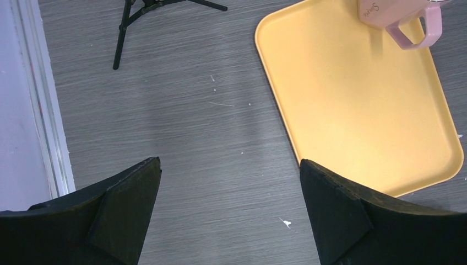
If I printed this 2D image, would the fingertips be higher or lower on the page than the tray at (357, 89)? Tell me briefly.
In the 2D image, the fingertips appear lower than the tray at (357, 89).
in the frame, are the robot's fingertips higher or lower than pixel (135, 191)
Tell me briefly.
In the frame, the robot's fingertips appear higher than pixel (135, 191).
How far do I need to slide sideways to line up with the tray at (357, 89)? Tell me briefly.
I'd say 0.184 meters right.
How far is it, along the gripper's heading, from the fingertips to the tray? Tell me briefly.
The tray: 0.189 meters.
